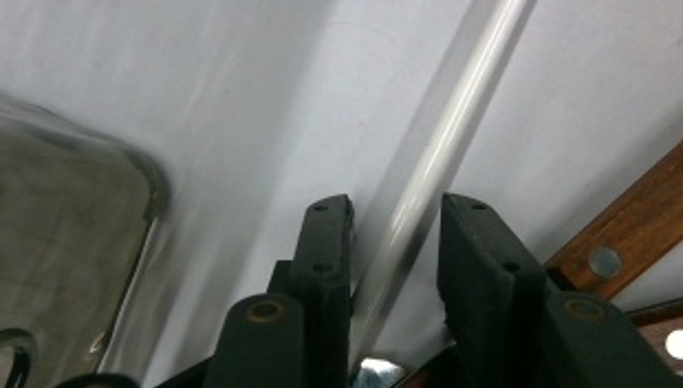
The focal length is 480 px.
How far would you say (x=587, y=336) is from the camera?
6.0 cm

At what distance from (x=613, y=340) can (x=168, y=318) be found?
0.097 m

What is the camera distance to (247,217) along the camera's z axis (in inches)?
4.51

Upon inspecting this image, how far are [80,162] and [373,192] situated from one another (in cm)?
5.9

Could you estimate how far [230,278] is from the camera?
0.115 m

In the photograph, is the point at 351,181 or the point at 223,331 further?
the point at 351,181

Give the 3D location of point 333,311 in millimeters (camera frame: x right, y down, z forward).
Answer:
(-1, 17, 70)

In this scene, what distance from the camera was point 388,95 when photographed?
0.361ft

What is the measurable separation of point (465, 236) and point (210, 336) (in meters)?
0.069

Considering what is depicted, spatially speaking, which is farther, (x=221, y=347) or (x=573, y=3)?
(x=573, y=3)

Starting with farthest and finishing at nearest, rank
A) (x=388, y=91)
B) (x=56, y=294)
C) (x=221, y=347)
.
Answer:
(x=388, y=91), (x=56, y=294), (x=221, y=347)

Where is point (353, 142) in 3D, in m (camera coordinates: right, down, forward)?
(0.003, -0.012, 0.111)

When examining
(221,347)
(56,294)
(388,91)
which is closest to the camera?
(221,347)

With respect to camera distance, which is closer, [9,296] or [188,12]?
[9,296]

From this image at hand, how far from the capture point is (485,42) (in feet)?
0.351

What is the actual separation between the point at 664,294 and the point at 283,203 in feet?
0.285

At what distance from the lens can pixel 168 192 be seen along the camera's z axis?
117 mm

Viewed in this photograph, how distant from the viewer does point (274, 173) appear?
0.373 ft

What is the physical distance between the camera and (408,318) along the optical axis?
109 millimetres

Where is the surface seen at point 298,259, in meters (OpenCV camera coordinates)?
(-0.007, 0.010, 0.076)

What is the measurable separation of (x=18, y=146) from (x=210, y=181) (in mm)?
47

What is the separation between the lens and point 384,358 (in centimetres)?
10.9
